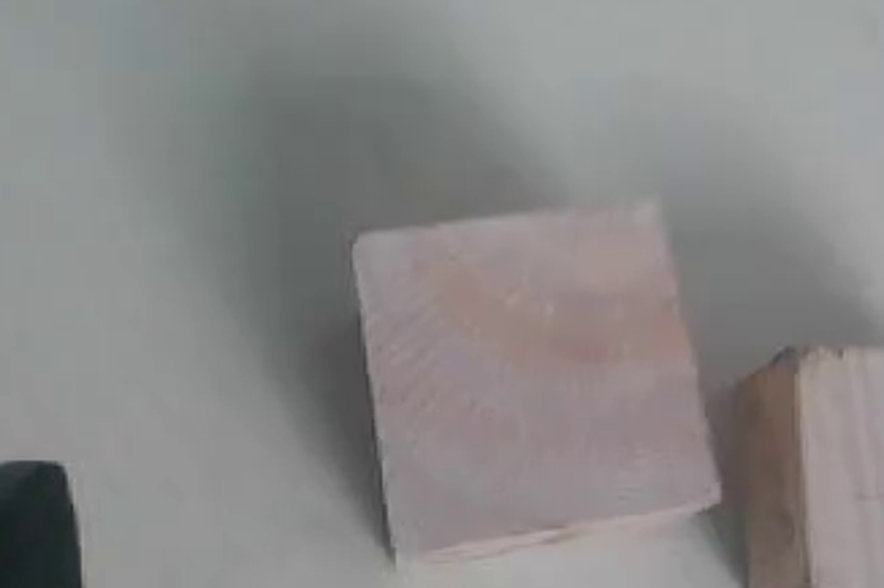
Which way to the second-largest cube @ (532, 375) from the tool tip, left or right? left
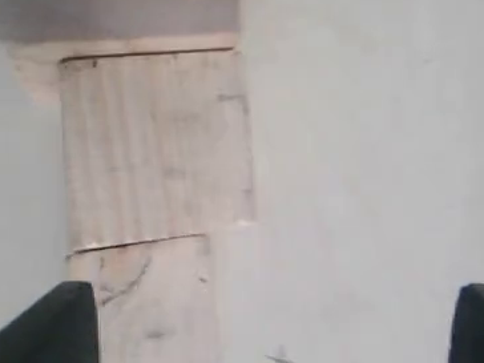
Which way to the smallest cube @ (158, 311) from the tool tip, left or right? left
